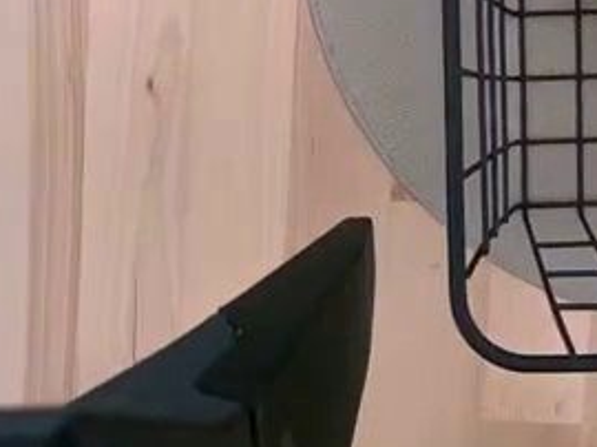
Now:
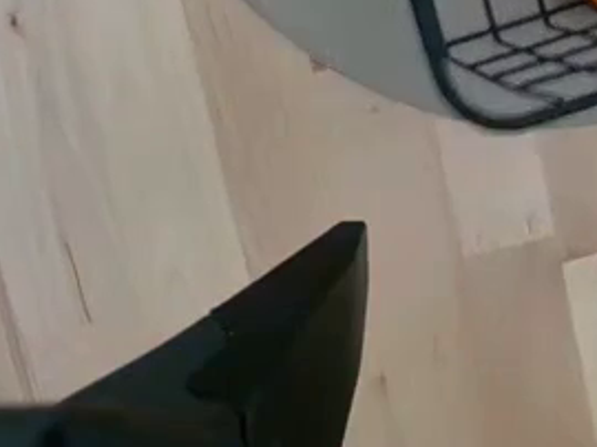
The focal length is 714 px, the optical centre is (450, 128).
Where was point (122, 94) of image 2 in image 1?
[220, 170]
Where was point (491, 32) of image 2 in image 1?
[576, 205]
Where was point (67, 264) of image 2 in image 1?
[131, 303]
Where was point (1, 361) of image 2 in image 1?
[54, 368]
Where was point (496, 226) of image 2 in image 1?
[526, 396]
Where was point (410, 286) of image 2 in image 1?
[424, 425]
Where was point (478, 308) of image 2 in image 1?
out of view
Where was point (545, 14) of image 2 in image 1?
out of view
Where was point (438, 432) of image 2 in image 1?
out of view
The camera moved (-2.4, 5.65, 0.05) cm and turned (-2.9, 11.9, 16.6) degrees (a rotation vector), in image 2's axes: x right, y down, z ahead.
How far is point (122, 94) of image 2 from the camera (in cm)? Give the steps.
In image 1: (220, 170)
Lens distortion: small
Corrected for the turn = (220, 170) rotated by (2.9, -11.9, -16.6) degrees = (65, 229)
Disparity in y = 229 − 94 = 135 px
Pixels from centre = 229 − 128 = 101 px
Depth = (focal length × move down − pixels from centre × move ahead) / disparity = (714 × 5.65 − 101 × 0.05) / 135 = (4034.1 − 5.05) / 135 = 4029.05 / 135 = 29.8 cm
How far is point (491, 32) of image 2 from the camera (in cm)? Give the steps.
In image 1: (576, 205)
Lens distortion: small
Corrected for the turn = (576, 205) rotated by (2.9, -11.9, -16.6) degrees = (439, 151)
Disparity in y = 151 − 32 = 119 px
Pixels from centre = 151 − 128 = 23 px
Depth = (focal length × move down − pixels from centre × move ahead) / disparity = (714 × 5.65 − 23 × 0.05) / 119 = (4034.1 − 1.15) / 119 = 4032.95 / 119 = 33.9 cm
